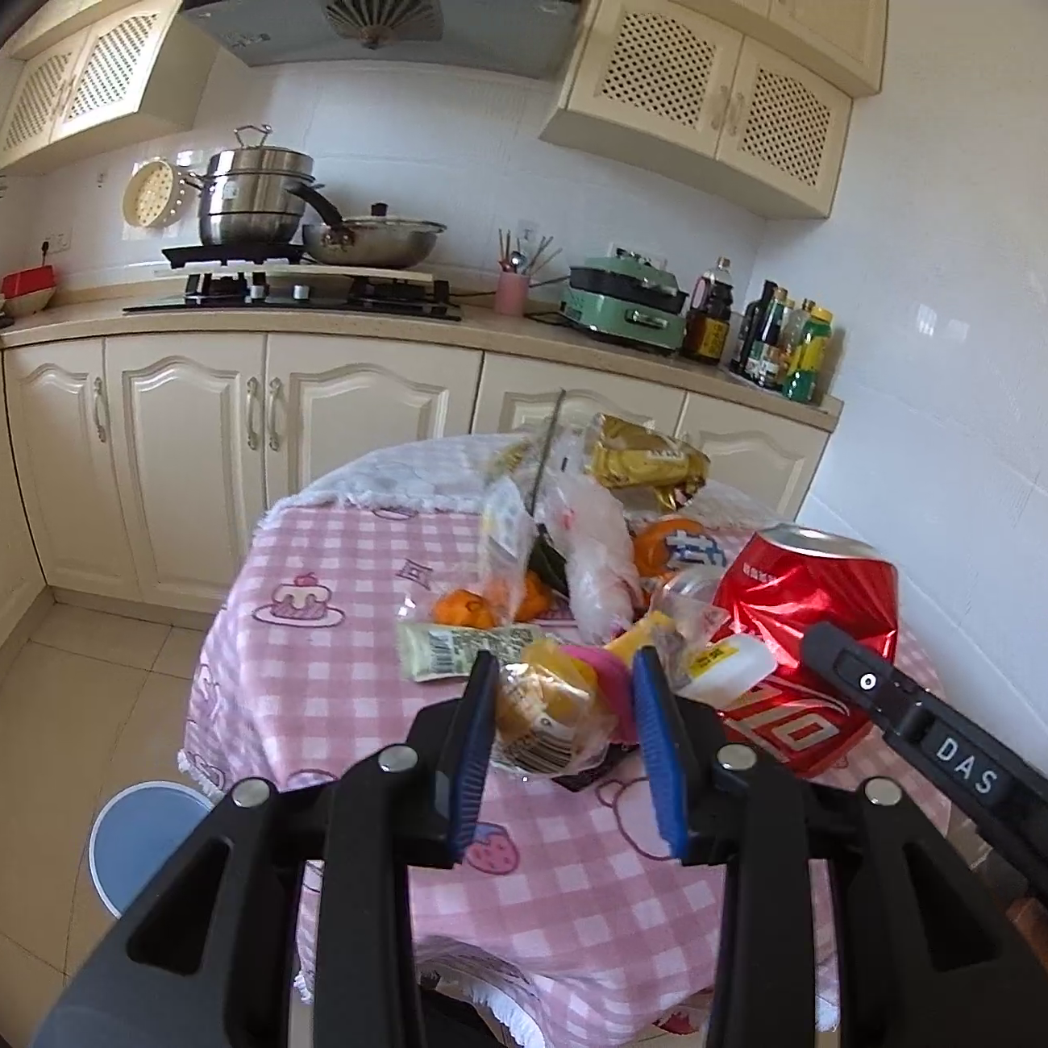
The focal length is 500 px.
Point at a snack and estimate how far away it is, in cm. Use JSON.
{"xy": [655, 471], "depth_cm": 44.1}
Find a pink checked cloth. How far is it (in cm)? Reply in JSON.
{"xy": [565, 908], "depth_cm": 15.1}
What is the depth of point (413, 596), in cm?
29.6
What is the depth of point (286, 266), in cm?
76.9
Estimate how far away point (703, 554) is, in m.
0.346
